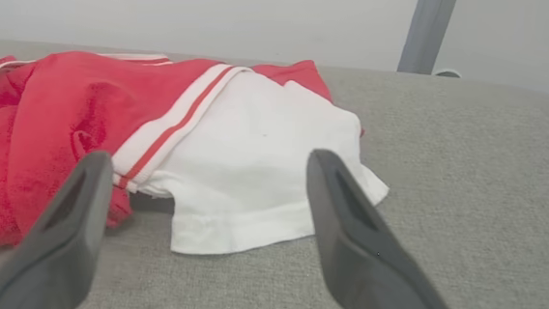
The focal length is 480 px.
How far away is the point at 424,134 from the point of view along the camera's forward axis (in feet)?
1.201

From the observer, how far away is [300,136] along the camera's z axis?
27.1 centimetres

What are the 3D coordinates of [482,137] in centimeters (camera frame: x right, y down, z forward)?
(15.0, -1.4, 37.5)

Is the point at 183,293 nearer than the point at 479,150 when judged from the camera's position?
Yes

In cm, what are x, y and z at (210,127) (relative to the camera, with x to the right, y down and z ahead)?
(-3.4, -1.4, 25.4)

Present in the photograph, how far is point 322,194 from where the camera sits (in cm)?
10.0

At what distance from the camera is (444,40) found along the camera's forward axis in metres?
0.699

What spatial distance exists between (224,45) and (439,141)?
0.341 meters

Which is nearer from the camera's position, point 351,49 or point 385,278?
point 385,278

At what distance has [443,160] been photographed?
343mm

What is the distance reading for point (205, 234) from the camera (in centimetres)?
23.5

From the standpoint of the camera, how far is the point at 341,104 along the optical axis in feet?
1.249

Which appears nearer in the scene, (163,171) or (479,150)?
(163,171)

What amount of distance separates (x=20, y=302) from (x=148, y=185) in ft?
0.517

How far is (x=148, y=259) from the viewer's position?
23.3cm

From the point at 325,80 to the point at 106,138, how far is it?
0.235 meters

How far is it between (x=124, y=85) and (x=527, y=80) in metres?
0.684

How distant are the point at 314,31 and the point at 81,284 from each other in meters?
0.574

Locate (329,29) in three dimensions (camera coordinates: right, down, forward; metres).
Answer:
(0.071, -0.163, 0.624)

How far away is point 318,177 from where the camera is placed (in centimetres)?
10.2

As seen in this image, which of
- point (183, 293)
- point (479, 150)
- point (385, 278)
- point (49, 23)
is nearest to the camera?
point (385, 278)

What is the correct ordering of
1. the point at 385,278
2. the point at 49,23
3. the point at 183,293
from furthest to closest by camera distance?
the point at 49,23 → the point at 183,293 → the point at 385,278

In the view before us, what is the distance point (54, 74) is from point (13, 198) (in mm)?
75
